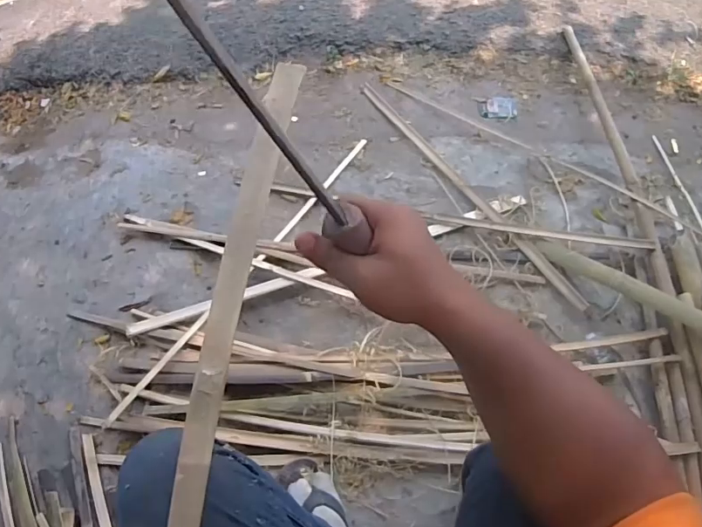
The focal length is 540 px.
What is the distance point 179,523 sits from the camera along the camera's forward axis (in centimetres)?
40.3

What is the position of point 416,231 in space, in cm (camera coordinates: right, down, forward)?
(4.8, -2.3, 39.3)

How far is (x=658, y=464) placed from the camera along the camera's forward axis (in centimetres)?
31.3

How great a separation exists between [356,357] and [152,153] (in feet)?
2.72

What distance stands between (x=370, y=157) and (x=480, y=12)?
0.70 metres

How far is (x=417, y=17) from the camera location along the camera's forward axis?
1.54 metres

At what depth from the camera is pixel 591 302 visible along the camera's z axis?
994 mm

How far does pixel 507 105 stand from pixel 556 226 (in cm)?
43.2

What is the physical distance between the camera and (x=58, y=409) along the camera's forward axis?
914 mm

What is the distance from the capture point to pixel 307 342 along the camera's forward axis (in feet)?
3.40

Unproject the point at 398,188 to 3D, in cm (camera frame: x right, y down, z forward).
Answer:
(10.9, -17.3, 122.6)

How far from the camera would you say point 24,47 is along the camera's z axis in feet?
5.43

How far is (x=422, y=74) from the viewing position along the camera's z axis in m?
1.45

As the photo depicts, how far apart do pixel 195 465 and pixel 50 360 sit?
743 millimetres

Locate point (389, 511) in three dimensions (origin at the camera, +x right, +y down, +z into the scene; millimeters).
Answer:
(57, 410, 821)

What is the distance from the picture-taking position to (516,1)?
156.5 centimetres
